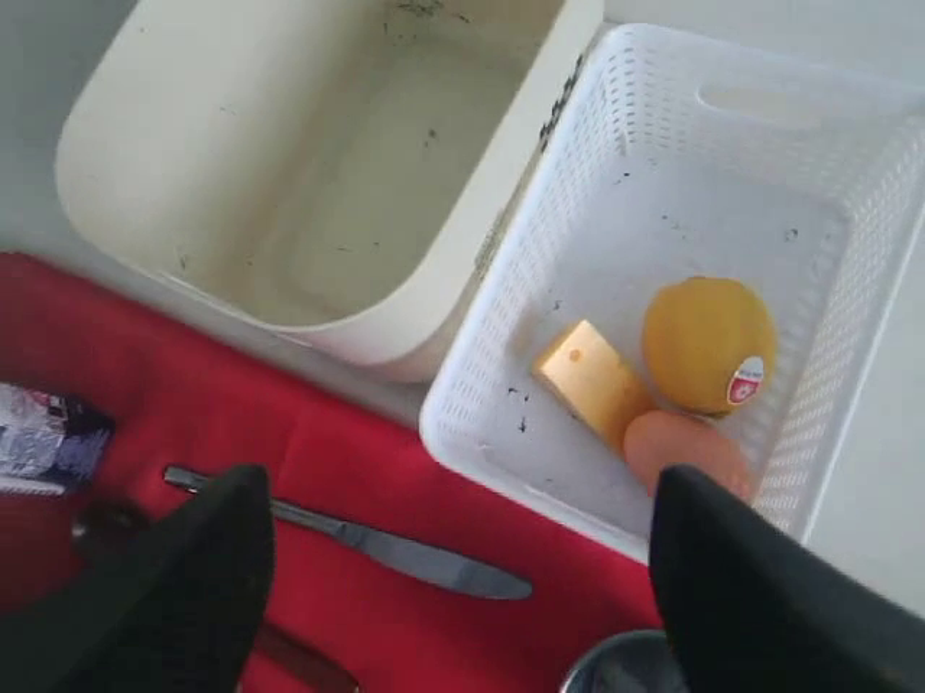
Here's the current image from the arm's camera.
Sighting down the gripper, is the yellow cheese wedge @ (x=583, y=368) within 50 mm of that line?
no

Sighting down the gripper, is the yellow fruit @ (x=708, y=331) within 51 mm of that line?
no

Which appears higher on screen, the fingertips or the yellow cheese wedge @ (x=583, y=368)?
In the shot, the yellow cheese wedge @ (x=583, y=368) appears higher than the fingertips.

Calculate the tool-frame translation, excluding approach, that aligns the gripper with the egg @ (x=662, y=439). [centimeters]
Move the gripper 9.4 cm right and 9.2 cm down.

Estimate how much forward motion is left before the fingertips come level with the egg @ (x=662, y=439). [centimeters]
Around 18.0 cm forward.

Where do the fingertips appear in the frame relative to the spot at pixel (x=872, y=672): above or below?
In the frame, the fingertips are above the spot at pixel (x=872, y=672).

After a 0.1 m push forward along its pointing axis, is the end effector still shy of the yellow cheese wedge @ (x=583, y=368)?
yes

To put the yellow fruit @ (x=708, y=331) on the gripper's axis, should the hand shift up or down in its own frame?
Move down.

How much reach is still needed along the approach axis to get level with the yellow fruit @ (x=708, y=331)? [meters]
Around 0.183 m forward.

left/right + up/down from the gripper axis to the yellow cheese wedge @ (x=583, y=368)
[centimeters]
Shift 6.0 cm right and 6.6 cm down.

